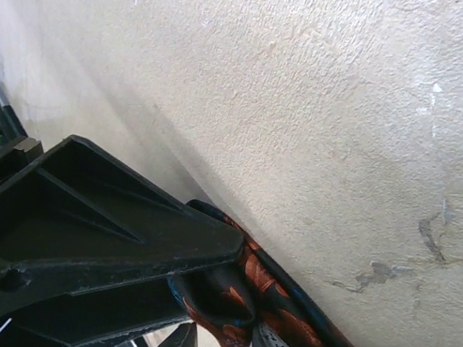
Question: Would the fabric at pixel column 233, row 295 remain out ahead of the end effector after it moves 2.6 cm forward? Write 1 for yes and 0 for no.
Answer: 0

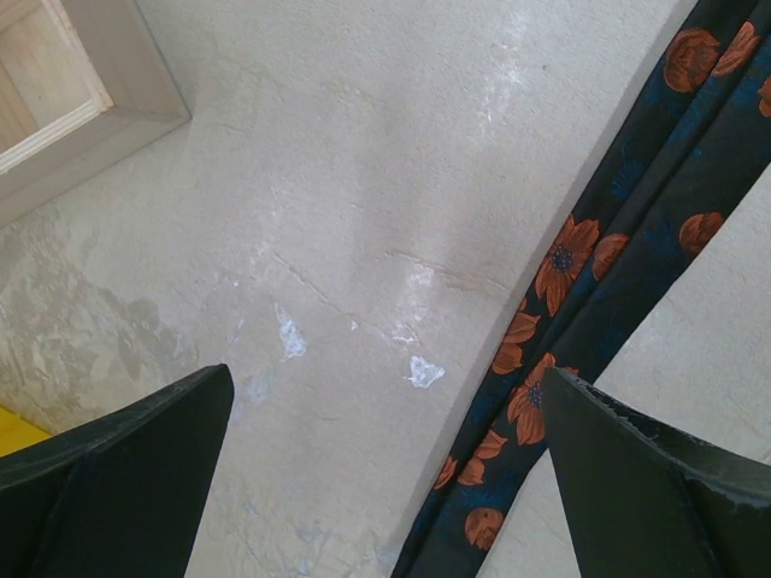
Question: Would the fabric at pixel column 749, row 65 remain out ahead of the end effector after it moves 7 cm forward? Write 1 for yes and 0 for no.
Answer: 1

